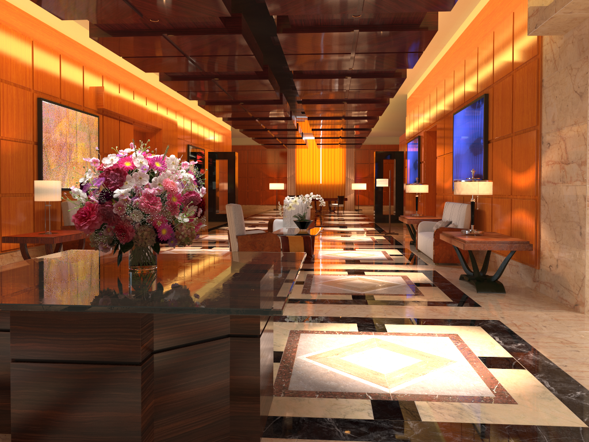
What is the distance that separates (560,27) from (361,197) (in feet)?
80.2

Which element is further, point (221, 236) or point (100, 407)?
point (221, 236)

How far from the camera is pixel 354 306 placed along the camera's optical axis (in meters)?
5.05

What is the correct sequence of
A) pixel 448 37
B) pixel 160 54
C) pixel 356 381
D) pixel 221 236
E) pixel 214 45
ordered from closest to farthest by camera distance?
pixel 356 381 → pixel 214 45 → pixel 160 54 → pixel 448 37 → pixel 221 236

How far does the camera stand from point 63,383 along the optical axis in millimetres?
1958

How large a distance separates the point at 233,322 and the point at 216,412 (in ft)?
1.33

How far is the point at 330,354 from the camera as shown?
3579mm

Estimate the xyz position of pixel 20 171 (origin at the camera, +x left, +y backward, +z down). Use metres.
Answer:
(4.05, -7.56, -0.43)

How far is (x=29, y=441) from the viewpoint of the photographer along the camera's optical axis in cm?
197

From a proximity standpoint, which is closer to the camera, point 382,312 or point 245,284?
point 245,284

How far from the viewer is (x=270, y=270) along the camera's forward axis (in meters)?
2.59

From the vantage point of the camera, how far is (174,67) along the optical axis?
8.86m

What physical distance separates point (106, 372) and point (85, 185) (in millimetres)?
941

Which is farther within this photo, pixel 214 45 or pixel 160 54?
pixel 160 54

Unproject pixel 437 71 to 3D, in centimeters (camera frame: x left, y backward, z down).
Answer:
(-319, -1138, -288)

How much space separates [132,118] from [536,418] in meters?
10.5

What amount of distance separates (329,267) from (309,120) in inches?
346

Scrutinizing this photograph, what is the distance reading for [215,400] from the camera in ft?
7.44

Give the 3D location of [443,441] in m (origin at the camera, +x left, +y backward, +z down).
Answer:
(-0.68, -2.34, 1.11)

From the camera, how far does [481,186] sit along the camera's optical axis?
6.03 m

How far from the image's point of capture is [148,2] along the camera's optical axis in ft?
19.1

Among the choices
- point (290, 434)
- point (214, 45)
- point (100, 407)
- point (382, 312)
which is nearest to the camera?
point (100, 407)

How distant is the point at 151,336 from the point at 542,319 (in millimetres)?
3776
